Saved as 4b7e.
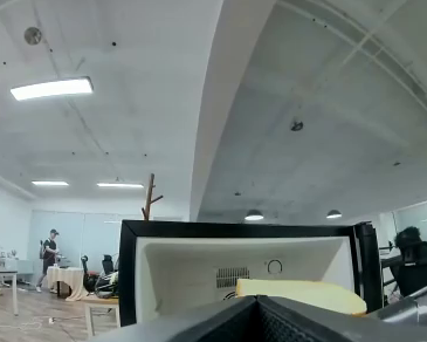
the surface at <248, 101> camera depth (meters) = 2.8
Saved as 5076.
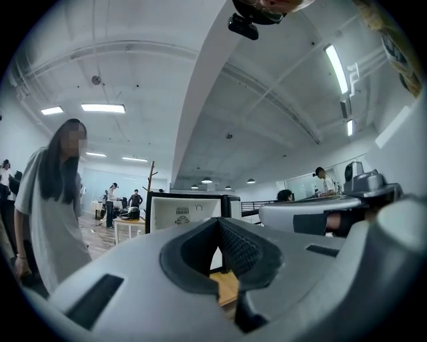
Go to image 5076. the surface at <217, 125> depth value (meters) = 3.0
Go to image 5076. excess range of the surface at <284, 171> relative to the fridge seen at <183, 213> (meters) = 4.9
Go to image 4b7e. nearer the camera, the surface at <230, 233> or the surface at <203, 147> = surface at <230, 233>
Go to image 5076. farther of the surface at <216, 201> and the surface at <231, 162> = surface at <231, 162>
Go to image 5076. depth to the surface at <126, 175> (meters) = 4.1
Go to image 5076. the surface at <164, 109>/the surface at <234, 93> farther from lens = surface at <164, 109>
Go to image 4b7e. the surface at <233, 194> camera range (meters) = 5.4
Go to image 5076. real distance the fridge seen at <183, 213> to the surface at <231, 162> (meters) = 4.7
